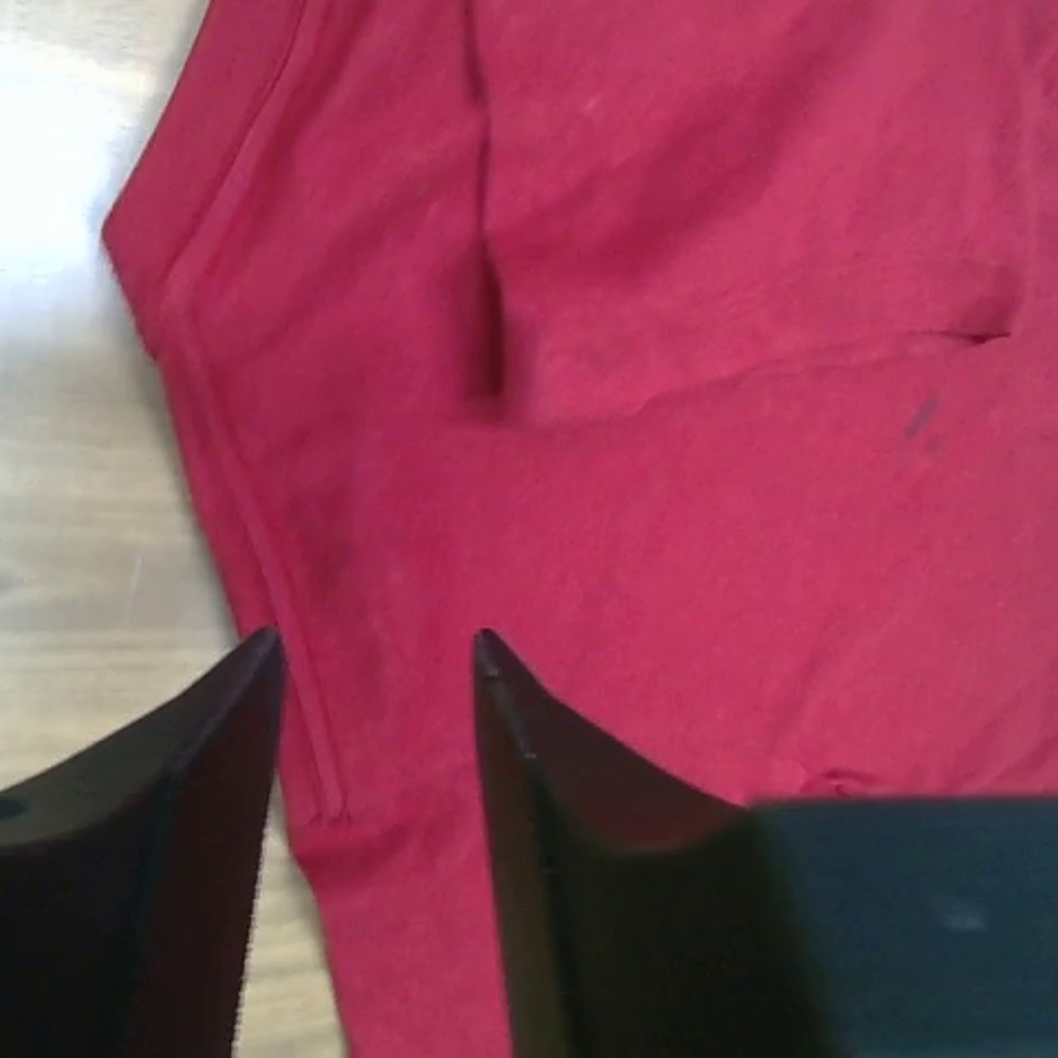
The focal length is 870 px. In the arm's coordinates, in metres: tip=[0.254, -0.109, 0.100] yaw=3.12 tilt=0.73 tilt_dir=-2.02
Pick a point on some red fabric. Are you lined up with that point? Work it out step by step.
Red fabric: pixel (787, 534)
Where the gripper would land if lowered straight down: (275, 544)
Error right in the image ~ 0.169 m
Error up in the image ~ -0.011 m
Image right, in the arm's axes = (cos(yaw), sin(yaw)) = (cos(3.12), sin(3.12)) = (-1.000, 0.022)
Image up, in the arm's axes = (-sin(yaw), cos(yaw)) = (-0.022, -1.000)
Move = error right * image right + error up * image up = 0.169 * (-1.000, 0.022) + (-0.011) * (-0.022, -1.000) = (-0.169, 0.015) m
Target = tip + move = (0.254, -0.109) + (-0.169, 0.015) = (0.085, -0.094) m
Length of the move = sqrt((-0.169)**2 + 0.015**2) = 0.170 m
Lined up (within 0.02 m)? 0.170 >= 0.02, so no
